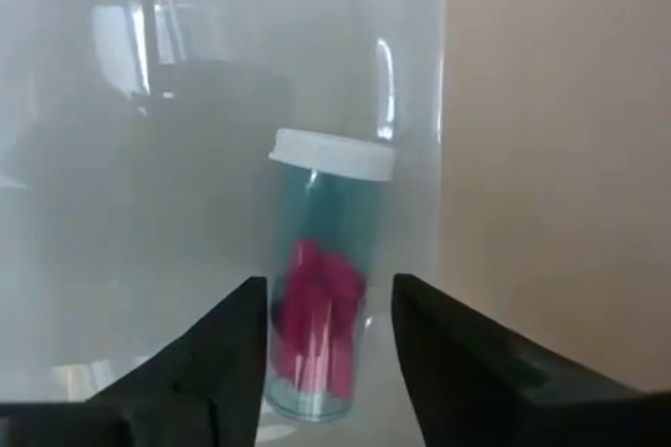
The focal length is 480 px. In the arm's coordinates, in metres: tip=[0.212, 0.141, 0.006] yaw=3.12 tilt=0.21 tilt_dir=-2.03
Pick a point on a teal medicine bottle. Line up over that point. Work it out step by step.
Teal medicine bottle: pixel (324, 275)
Going straight down, the gripper lands at: (342, 300)
Offset right in the picture ≈ -0.004 m
Offset up in the picture ≈ 0.006 m
Picture right, in the arm's axes = (cos(yaw), sin(yaw)) = (cos(3.12), sin(3.12)) = (-1.000, 0.022)
Picture up, in the arm's axes = (-sin(yaw), cos(yaw)) = (-0.022, -1.000)
Move = offset right × picture right + offset up × picture up = -0.004 × (-1.000, 0.022) + 0.006 × (-0.022, -1.000) = (0.004, -0.006) m
Target = tip + move = (0.212, 0.141) + (0.004, -0.006) = (0.216, 0.135) m
Distance to move = √(0.004² + (-0.006)²) = 0.007 m
Lined up already (within 0.02 m)? 0.007 < 0.02, so yes
